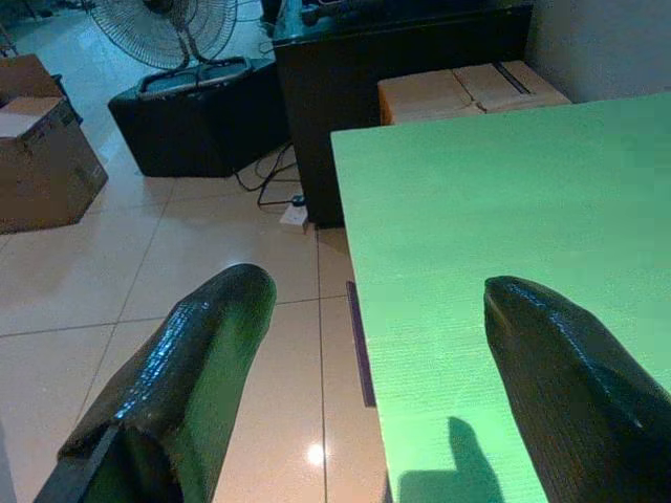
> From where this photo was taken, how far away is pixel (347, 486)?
approximately 742 mm
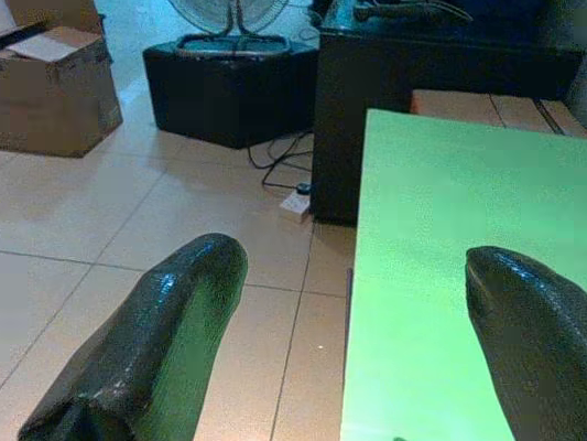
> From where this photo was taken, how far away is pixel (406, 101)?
approximately 936 mm
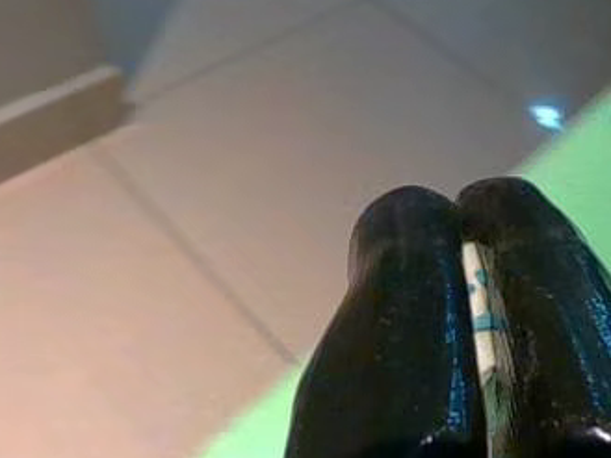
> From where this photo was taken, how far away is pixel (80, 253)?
approximately 903 mm
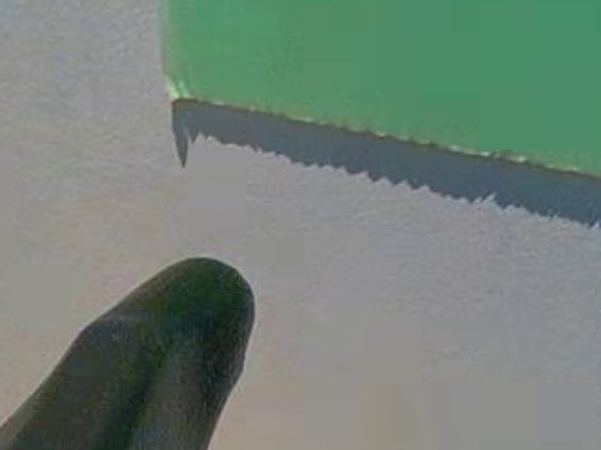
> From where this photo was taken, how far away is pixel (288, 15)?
approximately 190 mm
